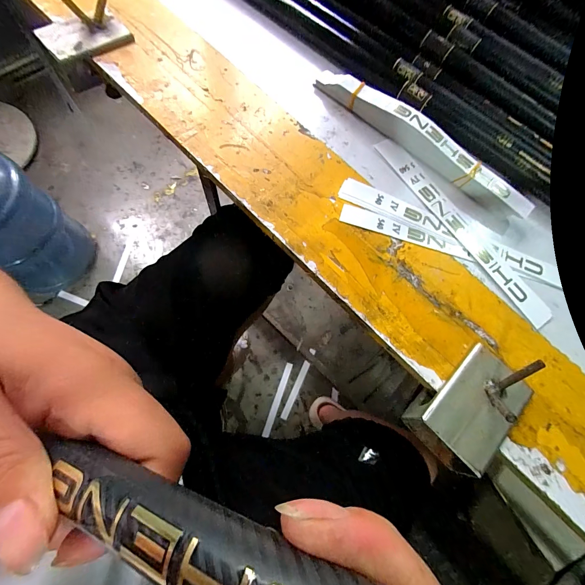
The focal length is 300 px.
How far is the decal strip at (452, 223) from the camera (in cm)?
29.2
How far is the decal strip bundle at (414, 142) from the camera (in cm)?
29.9
